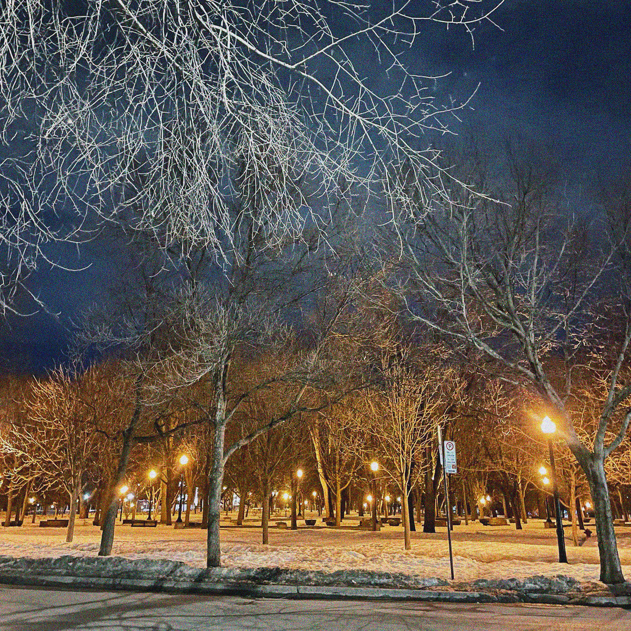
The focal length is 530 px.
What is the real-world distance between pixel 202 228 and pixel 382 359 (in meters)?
16.0

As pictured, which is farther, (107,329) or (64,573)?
(107,329)

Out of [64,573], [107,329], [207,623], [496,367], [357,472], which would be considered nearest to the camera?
[207,623]

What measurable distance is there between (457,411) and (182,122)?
25805 mm

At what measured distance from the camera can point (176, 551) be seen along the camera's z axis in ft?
55.1

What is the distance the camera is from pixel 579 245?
13.7 m

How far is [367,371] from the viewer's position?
616 inches

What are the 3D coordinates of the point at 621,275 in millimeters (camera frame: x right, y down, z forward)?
(7114, -924, 12328)

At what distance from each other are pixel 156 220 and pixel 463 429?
37697 millimetres

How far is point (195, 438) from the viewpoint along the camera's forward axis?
105ft

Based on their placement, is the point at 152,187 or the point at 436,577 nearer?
the point at 152,187

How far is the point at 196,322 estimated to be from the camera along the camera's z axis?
1394 cm

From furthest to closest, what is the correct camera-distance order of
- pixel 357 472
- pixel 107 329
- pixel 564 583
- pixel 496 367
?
1. pixel 357 472
2. pixel 496 367
3. pixel 107 329
4. pixel 564 583

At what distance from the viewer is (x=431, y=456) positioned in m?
29.4

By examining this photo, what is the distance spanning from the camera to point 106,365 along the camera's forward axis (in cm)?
2847

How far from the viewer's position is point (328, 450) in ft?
122

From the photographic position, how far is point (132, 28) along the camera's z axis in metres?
3.84

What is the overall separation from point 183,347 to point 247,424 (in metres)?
9.24

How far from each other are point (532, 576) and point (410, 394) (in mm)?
8859

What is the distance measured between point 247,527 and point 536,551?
76.7 feet

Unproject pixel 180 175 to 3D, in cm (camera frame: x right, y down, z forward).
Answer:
(-137, -142, 538)

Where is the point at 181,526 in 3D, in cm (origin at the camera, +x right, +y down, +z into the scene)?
(-897, 1411, 3550)
